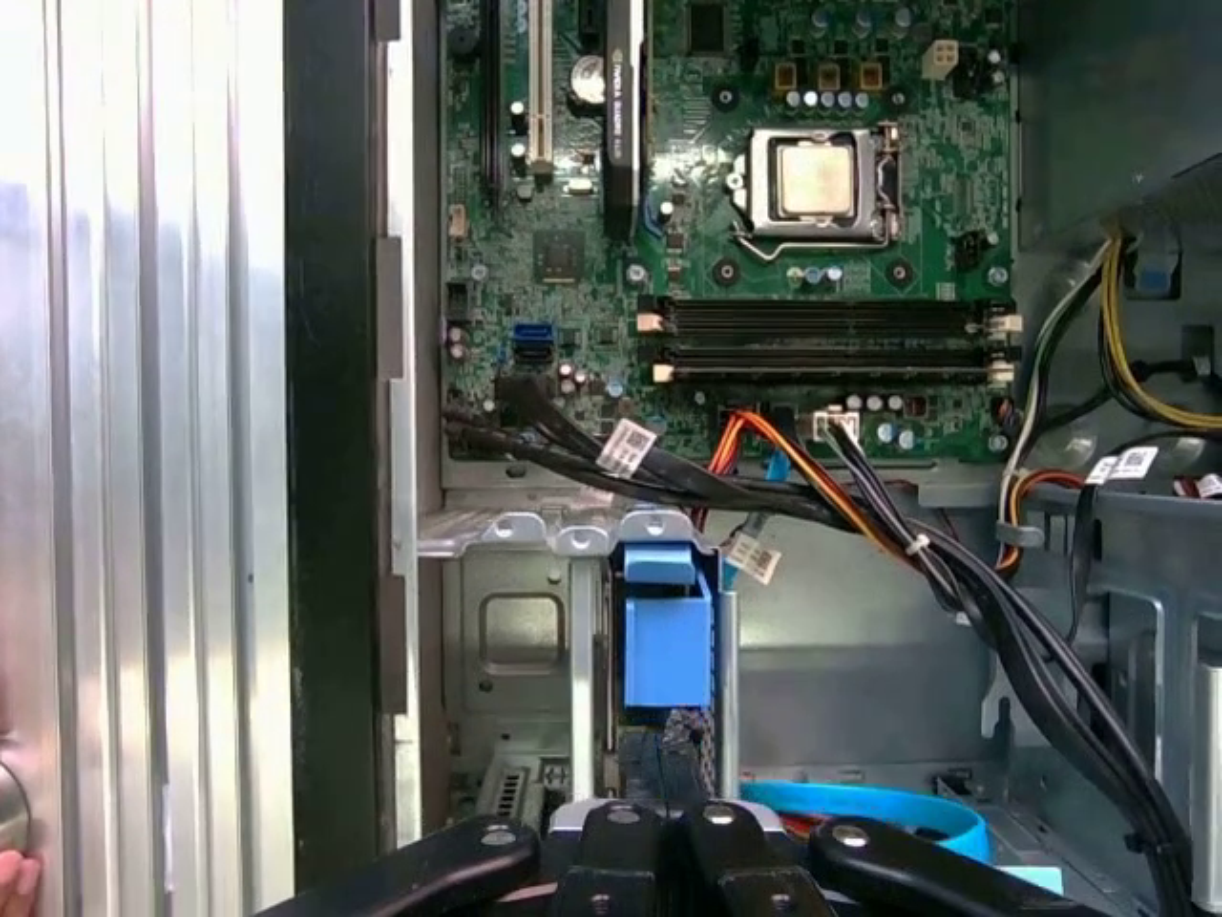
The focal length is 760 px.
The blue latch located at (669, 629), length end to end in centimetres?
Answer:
4.0
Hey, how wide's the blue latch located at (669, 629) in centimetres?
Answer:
2.1
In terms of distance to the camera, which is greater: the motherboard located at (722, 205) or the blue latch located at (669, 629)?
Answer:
motherboard
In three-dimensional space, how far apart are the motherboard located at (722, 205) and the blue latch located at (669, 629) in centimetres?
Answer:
20.7
